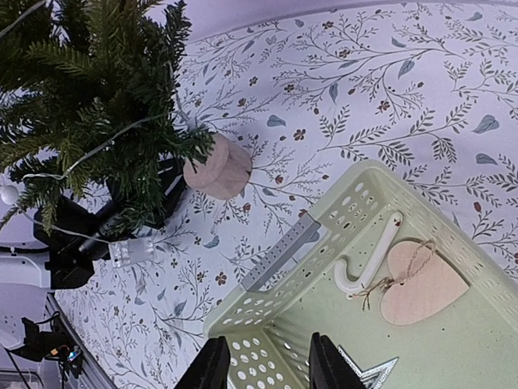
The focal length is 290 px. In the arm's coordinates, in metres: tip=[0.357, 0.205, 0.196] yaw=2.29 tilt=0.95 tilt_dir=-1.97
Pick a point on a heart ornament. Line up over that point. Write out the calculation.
Heart ornament: at (431, 286)
Where the gripper would land: (373, 319)
Offset right in the picture: about 0.057 m
Offset up in the picture: about 0.022 m
Picture right, in the arm's axes = (cos(yaw), sin(yaw)) = (cos(2.29), sin(2.29)) = (-0.659, 0.752)
Picture up, in the arm's axes = (-sin(yaw), cos(yaw)) = (-0.752, -0.659)
Move = offset right * picture right + offset up * picture up = 0.057 * (-0.659, 0.752) + 0.022 * (-0.752, -0.659) = (-0.054, 0.028) m
Target = tip + move = (0.357, 0.205) + (-0.054, 0.028) = (0.303, 0.233) m
Length of the move = sqrt((-0.054)^2 + 0.028^2) = 0.061 m
Lined up before the move (within 0.02 m)? 0.061 >= 0.02, so no
